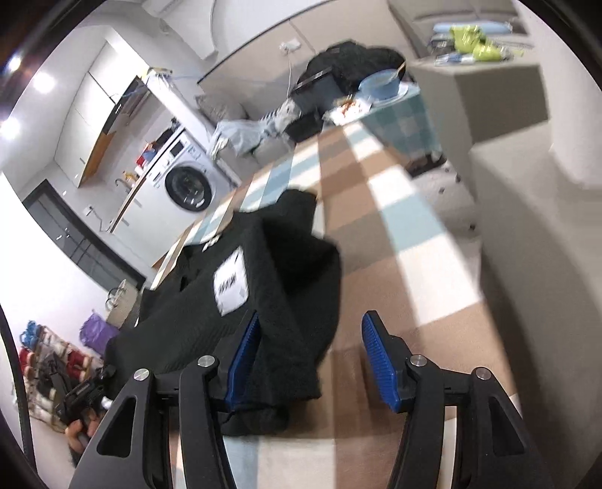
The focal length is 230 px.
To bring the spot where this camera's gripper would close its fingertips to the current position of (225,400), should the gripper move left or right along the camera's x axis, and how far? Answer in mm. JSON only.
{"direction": "left", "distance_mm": 29}

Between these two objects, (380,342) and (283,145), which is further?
(283,145)

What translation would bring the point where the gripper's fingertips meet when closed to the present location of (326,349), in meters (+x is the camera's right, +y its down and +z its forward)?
(0.011, 0.033, 0.036)

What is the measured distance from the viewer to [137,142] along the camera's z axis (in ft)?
7.140

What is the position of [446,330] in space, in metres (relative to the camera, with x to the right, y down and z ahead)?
(0.088, 0.047, 0.124)

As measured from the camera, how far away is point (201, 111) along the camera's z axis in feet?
5.413

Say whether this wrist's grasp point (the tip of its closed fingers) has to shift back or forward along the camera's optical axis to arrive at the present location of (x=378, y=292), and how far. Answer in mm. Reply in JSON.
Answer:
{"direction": "forward", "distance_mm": 45}

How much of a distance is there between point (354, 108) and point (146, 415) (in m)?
1.064

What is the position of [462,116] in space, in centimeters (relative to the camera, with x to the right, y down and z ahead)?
(36.0, -33.2, 37.9)

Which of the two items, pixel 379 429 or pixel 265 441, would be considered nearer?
pixel 379 429

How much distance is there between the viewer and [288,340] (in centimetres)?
12.5

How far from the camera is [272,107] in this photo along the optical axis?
2.071 metres

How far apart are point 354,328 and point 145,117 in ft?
10.937

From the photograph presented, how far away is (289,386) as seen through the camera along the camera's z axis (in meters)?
0.115

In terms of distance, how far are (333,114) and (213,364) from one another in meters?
1.044

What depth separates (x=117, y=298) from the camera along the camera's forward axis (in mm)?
1284

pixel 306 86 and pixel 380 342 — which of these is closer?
pixel 380 342

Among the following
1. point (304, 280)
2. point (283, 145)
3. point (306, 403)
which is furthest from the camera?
point (283, 145)

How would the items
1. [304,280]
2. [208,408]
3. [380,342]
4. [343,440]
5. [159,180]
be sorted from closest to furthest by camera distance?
[208,408], [380,342], [343,440], [304,280], [159,180]

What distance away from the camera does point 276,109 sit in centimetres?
203.6

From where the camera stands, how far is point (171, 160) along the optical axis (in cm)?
178.6

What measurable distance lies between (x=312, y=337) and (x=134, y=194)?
3008 millimetres

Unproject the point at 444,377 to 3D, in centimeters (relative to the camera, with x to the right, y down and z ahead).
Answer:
(5.0, 4.5, 6.7)

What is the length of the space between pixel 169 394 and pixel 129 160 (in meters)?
3.653

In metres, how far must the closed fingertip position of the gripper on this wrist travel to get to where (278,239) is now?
0.076

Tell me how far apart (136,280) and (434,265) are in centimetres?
374.3

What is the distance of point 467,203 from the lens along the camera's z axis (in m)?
0.715
